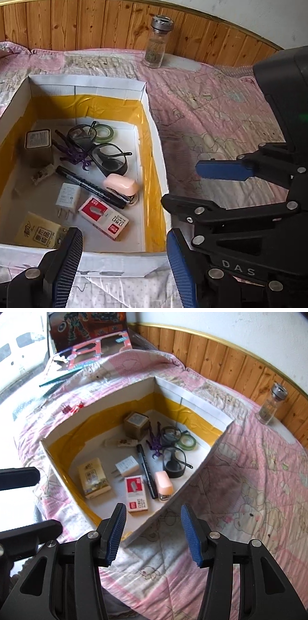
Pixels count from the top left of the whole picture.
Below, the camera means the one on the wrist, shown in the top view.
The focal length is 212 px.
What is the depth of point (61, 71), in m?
0.57
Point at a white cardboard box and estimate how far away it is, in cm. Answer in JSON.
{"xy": [89, 83], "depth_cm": 35.8}
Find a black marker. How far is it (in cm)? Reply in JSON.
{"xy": [92, 187], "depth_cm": 34.8}
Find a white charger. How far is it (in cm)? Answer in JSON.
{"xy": [66, 199], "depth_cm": 31.8}
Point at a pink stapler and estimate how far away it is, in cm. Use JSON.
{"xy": [122, 185], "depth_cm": 32.6}
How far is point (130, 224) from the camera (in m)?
0.33
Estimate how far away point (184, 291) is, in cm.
7.8
